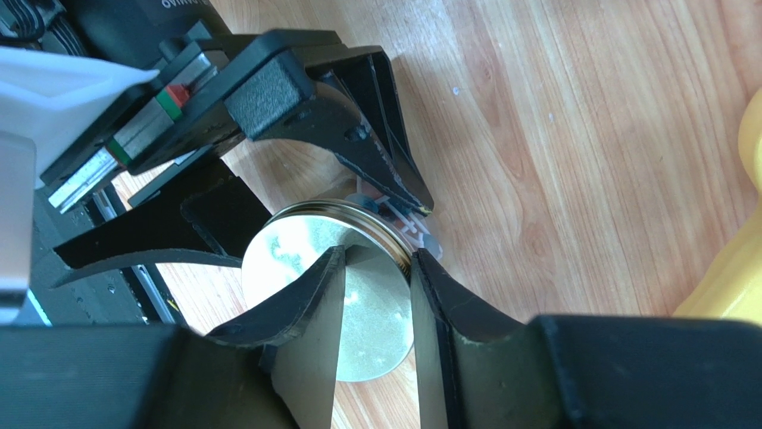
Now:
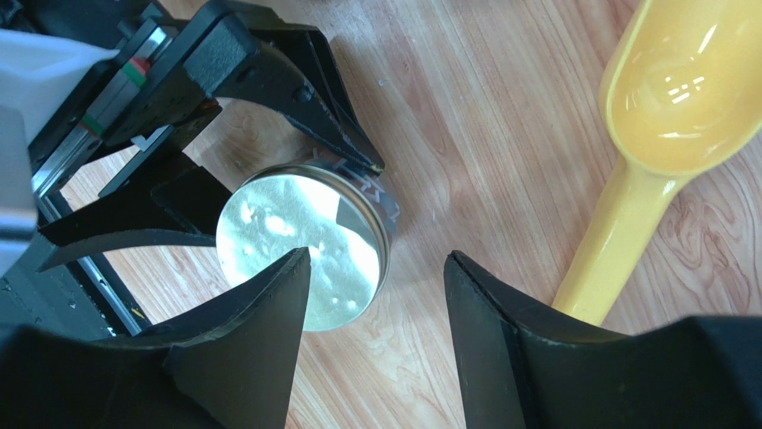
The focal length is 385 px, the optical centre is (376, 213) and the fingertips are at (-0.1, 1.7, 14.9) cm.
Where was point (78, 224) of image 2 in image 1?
[98, 243]
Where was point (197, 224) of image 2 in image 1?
[225, 245]
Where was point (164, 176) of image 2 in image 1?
[197, 186]
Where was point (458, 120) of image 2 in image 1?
[542, 141]
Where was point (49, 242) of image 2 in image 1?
[64, 263]
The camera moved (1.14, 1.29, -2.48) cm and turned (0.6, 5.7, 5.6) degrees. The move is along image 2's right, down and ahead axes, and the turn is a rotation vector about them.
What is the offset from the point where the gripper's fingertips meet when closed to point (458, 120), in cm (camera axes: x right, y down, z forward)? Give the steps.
Same point in image 1: (542, 141)
Lens distortion: small
With the camera's turn undone = (542, 141) rotated by (-0.6, -5.7, -5.6) degrees = (491, 134)
Shift in x = 491 - 458 = 33 px
Pixels from centre = 491 - 376 = 115 px
Depth = (focal length * move right - pixels from centre * move ahead) / shift = (385 * 1.14 - 115 * (-2.48)) / 33 = (438.9 - (-285.2)) / 33 = 724.1 / 33 = 21.9 cm
Right of the camera = (x - centre x) * depth / focal length = (458 - 376) * 21.9 / 385 = 4.7 cm
Down from the camera = (y - centre y) * depth / focal length = (120 - 213) * 21.9 / 385 = -5.3 cm
From the fingertips = (right, down, depth) - fingertips = (4.7, -5.3, 21.9) - (-0.1, 1.7, 14.9) = (4.8, -7.0, 7.0) cm
Between the fingers? no
